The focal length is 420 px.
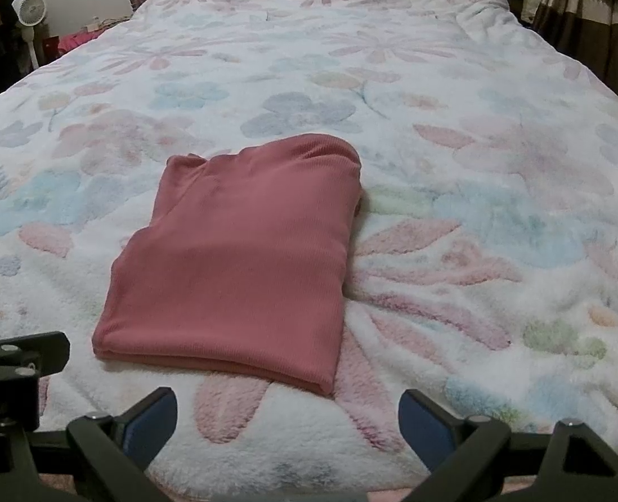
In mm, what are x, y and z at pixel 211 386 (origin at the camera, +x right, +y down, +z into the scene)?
(-62, 86, 255)

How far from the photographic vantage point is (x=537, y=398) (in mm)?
240

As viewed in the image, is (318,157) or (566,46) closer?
(318,157)

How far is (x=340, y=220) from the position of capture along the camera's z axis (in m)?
0.35

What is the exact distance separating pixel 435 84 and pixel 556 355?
0.60 m

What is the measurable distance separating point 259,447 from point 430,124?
1.722ft

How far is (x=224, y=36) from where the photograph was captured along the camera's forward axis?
1.13 m

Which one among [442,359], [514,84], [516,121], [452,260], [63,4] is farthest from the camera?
[63,4]

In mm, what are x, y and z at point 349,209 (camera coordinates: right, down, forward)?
(35, -37, 371)

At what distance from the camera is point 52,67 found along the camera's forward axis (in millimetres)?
1139

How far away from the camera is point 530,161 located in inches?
20.39

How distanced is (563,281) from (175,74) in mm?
837

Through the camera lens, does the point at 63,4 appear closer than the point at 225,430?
No

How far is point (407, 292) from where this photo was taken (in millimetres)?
330

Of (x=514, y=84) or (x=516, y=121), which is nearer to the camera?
(x=516, y=121)

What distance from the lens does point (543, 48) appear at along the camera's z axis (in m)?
1.02

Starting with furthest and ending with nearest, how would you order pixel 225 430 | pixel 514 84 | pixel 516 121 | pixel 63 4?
pixel 63 4, pixel 514 84, pixel 516 121, pixel 225 430

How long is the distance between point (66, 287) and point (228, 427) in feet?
0.66

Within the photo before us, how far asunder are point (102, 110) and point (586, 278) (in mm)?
804

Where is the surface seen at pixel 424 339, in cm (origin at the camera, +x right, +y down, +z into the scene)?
(8.2, 6.2, 28.9)

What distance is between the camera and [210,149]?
0.55 meters

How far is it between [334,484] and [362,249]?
211 mm

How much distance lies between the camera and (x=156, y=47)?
1123 millimetres
